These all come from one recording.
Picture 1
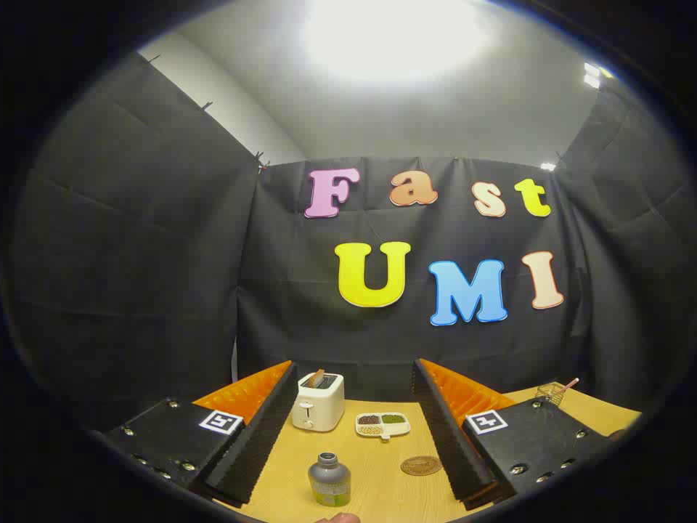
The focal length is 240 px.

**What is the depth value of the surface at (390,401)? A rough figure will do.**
0.78 meters

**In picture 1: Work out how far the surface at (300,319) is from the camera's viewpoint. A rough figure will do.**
0.95 meters

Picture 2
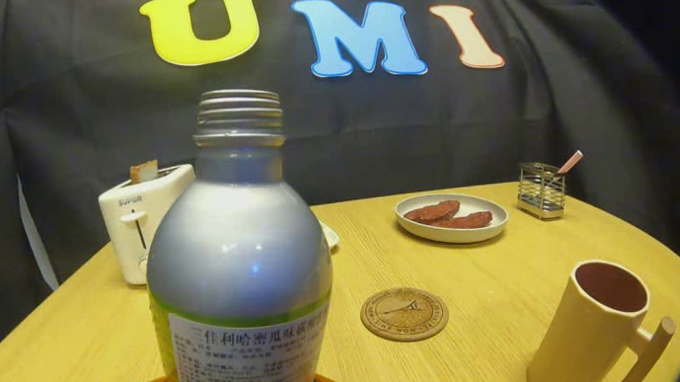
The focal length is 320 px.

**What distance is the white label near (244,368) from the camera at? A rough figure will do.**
0.08 meters

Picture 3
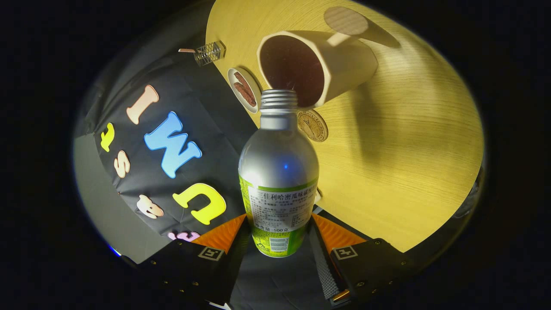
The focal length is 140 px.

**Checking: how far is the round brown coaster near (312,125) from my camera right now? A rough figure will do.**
0.33 meters

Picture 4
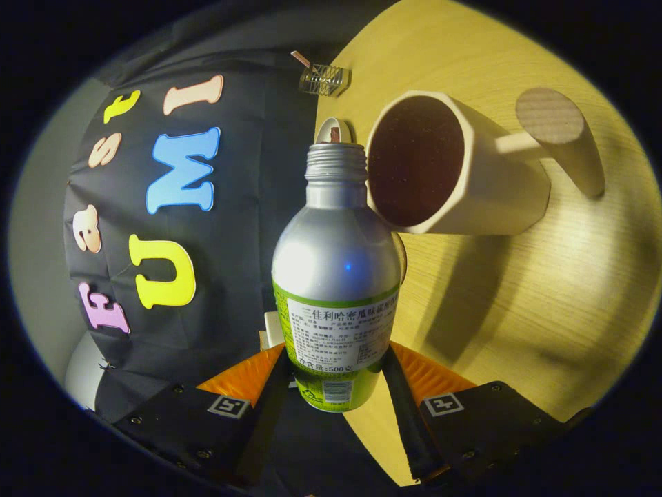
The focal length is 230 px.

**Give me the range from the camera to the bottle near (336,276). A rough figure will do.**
0.09 meters

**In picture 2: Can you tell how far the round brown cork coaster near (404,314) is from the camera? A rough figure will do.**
0.32 meters

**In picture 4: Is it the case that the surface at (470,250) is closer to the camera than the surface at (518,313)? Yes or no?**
no

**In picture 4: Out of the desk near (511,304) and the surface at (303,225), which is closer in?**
the surface at (303,225)

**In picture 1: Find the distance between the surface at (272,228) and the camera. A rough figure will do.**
1.10 meters

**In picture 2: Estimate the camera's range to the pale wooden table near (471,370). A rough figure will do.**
0.23 meters

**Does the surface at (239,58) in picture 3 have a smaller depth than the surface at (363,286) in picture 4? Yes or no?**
no

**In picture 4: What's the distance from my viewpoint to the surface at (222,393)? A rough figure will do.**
0.08 meters

